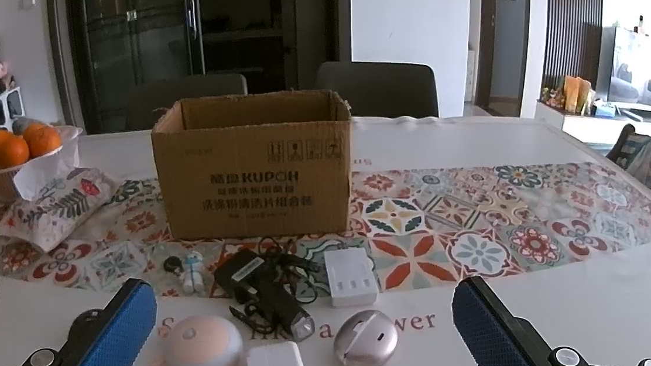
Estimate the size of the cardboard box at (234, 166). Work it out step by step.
Physical size ≈ 22.8 cm
Opposite edges: (158, 171), (349, 159)
Size in pixels = √((349 − 158)² + (171 − 159)²) = 191 px
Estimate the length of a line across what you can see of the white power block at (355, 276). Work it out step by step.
Physical size ≈ 4.9 cm
Opposite edges: (328, 281), (373, 273)
Size in pixels = √((373 − 328)² + (281 − 273)²) = 46 px
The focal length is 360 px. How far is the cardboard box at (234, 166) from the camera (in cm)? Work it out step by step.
Depth = focal length × physical size / size in pixels = 360 × 22.8 / 191 = 43.0 cm
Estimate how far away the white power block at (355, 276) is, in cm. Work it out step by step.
Depth = focal length × physical size / size in pixels = 360 × 4.9 / 46 = 38.3 cm
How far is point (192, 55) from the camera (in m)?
1.685
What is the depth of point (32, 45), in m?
1.498
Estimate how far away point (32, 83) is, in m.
1.592
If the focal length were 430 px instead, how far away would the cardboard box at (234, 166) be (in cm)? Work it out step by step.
Depth = focal length × physical size / size in pixels = 430 × 22.8 / 191 = 51.3 cm
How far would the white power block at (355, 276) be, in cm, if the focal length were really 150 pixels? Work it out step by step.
Depth = focal length × physical size / size in pixels = 150 × 4.9 / 46 = 16.0 cm
